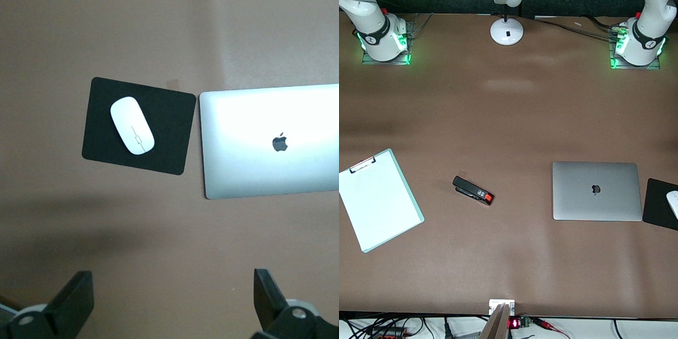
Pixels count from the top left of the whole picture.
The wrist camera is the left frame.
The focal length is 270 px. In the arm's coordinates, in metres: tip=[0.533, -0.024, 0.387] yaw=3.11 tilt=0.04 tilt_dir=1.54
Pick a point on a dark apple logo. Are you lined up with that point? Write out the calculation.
Dark apple logo: at (279, 143)
Going straight down, the gripper lands at: (187, 179)
Error right in the image ~ 0.185 m
Error up in the image ~ 0.069 m
Image right, in the arm's axes = (cos(yaw), sin(yaw)) = (cos(3.11), sin(3.11)) = (-1.000, 0.032)
Image up, in the arm's axes = (-sin(yaw), cos(yaw)) = (-0.032, -1.000)
Move = error right * image right + error up * image up = 0.185 * (-1.000, 0.032) + 0.069 * (-0.032, -1.000) = (-0.187, -0.063) m
Goal = tip + move = (0.533, -0.024) + (-0.187, -0.063) = (0.346, -0.087) m
Distance to move = sqrt((-0.187)**2 + (-0.063)**2) = 0.197 m
Lined up (within 0.02 m)? 0.197 >= 0.02, so no
